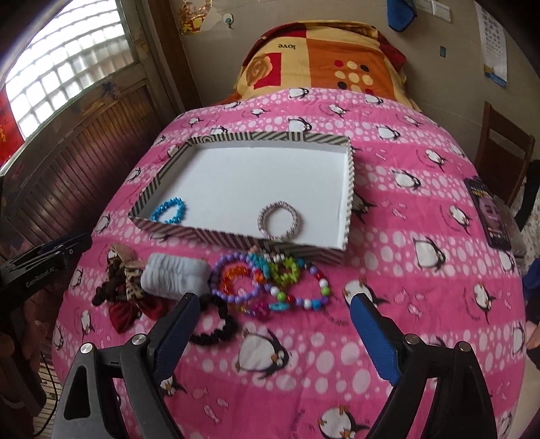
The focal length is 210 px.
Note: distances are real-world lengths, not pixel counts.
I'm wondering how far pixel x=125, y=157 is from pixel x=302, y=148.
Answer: It's about 0.563 m.
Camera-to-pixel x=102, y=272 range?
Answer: Around 0.265 m.
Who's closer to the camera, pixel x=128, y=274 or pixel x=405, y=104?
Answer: Pixel x=128, y=274, I think.
